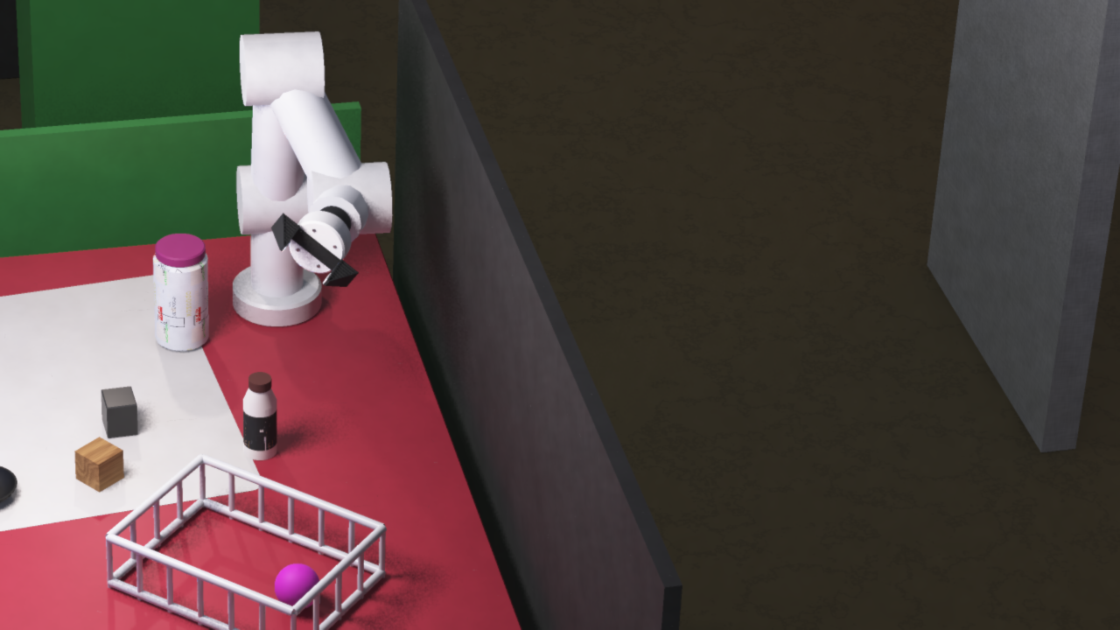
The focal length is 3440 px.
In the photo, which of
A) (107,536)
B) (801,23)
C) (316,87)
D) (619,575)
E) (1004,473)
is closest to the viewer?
(619,575)

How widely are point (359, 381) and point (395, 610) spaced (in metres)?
0.50

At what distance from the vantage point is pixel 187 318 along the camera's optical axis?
15.360ft

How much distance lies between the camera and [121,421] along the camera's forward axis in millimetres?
4527

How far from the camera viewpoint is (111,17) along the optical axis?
5908 mm

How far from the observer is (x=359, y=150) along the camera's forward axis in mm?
5119

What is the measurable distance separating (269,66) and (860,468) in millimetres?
1838

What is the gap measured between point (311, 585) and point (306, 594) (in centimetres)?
7.7

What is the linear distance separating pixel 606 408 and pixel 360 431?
1571mm

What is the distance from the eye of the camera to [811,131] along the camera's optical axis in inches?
274.23

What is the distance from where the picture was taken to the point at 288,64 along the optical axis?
4508 mm

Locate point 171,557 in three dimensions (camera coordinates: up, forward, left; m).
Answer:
(-0.296, 4.198, 0.475)

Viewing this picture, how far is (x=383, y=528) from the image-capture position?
4.27 metres

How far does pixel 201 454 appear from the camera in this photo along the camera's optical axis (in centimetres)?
437.9

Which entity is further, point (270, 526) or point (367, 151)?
point (367, 151)

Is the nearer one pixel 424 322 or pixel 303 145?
pixel 303 145

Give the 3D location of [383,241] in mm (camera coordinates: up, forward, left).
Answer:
(139, 6541, 335)
